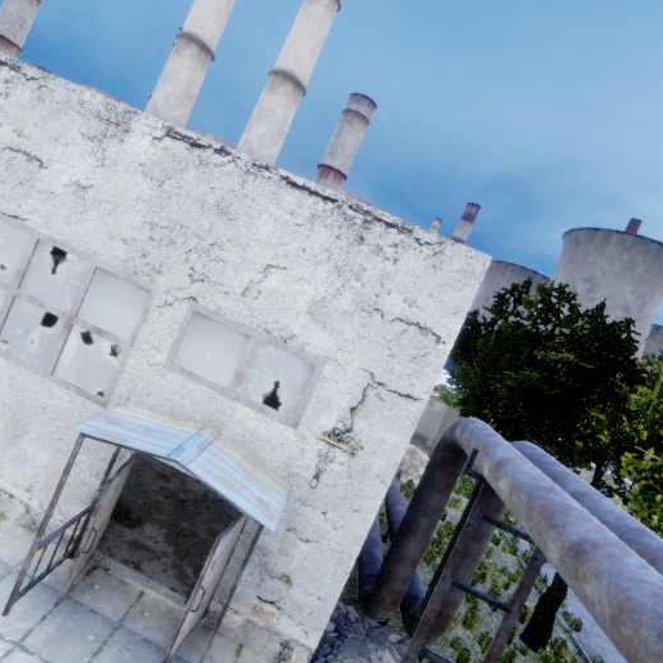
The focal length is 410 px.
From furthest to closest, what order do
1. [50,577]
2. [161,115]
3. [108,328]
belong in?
[161,115], [108,328], [50,577]

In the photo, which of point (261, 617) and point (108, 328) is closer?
point (261, 617)

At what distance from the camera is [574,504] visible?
4.12 meters

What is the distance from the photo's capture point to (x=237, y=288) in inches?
288

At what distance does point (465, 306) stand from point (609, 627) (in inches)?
189

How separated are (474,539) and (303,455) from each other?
11.2 ft

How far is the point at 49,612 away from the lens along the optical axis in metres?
6.60

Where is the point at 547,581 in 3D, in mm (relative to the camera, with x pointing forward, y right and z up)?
(16080, 7909, -9096)

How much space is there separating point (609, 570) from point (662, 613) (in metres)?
0.45

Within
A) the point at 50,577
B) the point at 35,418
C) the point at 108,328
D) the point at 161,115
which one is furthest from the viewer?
the point at 161,115

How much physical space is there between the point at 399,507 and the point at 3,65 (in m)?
14.5

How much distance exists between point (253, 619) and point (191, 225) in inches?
281

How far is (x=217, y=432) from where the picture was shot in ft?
24.1

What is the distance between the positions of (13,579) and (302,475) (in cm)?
493

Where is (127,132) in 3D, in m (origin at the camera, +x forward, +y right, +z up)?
(7.29, -3.79, 3.70)

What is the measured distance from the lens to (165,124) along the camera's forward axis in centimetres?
725

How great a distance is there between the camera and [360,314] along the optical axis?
7.22m

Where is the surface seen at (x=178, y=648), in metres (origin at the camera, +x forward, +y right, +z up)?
(7.04, -2.52, -5.17)

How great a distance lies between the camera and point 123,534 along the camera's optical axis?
8.57m

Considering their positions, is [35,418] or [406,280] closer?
[406,280]

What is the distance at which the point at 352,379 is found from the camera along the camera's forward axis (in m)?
7.29

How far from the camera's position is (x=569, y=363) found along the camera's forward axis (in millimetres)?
11466
